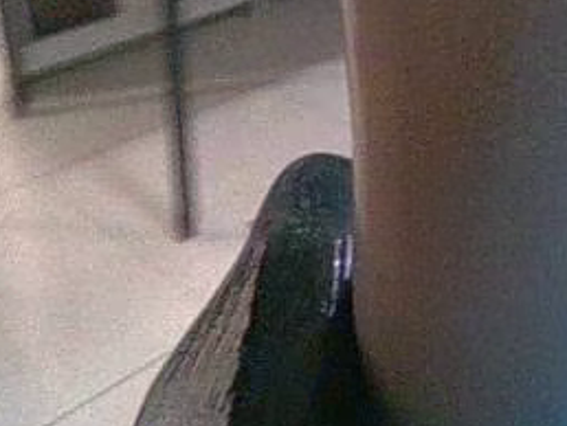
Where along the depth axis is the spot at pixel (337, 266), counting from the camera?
2.6 inches.
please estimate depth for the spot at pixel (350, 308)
2.6 inches.
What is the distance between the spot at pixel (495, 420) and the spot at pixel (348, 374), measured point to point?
0.4 inches.
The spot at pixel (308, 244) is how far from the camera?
2.7 inches.
